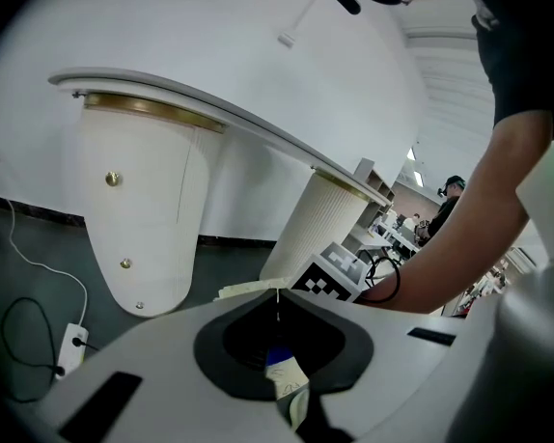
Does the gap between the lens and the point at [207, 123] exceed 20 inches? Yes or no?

no

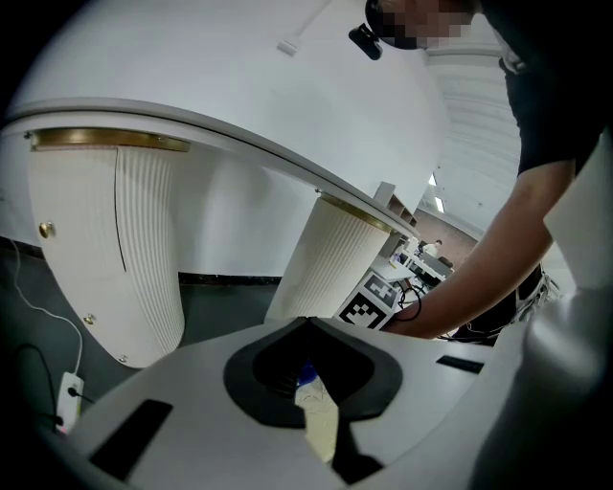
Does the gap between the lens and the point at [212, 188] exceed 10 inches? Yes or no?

yes

